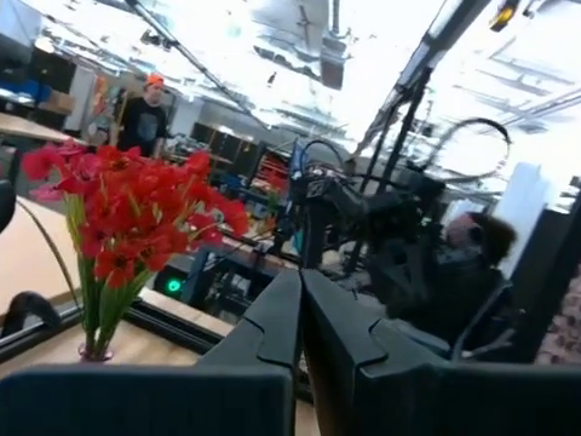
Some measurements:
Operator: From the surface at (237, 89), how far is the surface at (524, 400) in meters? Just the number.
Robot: 5.30
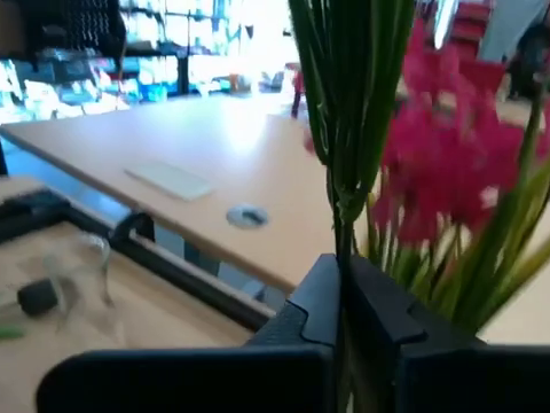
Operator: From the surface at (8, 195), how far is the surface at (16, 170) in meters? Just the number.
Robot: 2.16
